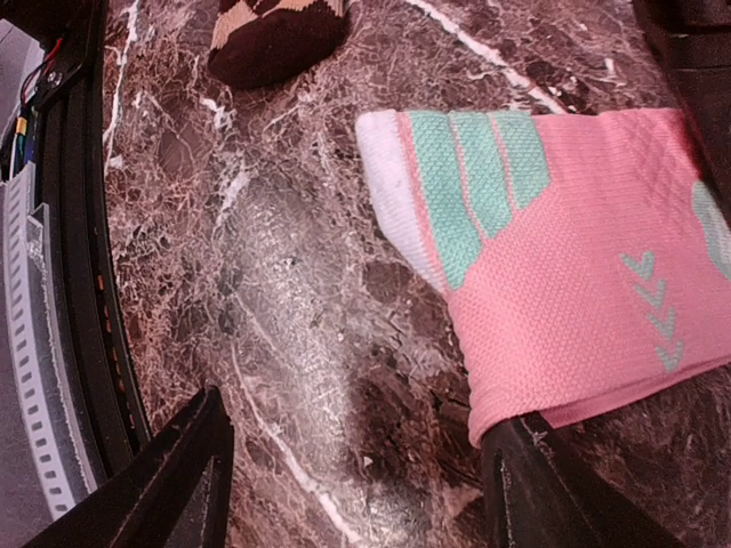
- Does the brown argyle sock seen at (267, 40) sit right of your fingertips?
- Nope
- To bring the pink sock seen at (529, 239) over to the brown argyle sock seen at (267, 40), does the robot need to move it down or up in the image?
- Up
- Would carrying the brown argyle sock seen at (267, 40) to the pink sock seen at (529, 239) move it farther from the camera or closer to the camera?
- Closer
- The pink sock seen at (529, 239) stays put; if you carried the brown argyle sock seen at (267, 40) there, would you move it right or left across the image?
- Right
